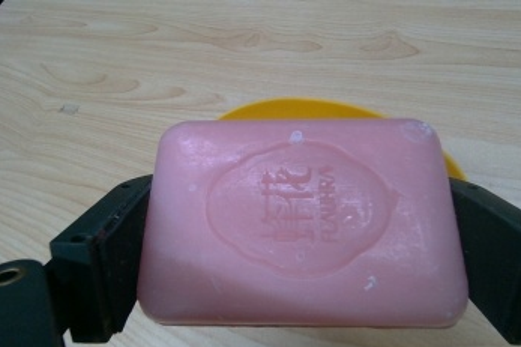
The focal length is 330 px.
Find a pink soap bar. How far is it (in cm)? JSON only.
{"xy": [301, 227], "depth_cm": 7.5}
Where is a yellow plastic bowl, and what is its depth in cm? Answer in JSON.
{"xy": [281, 108], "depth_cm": 16.3}
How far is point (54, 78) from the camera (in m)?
0.319
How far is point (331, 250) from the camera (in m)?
0.073
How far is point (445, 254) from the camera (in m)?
0.073
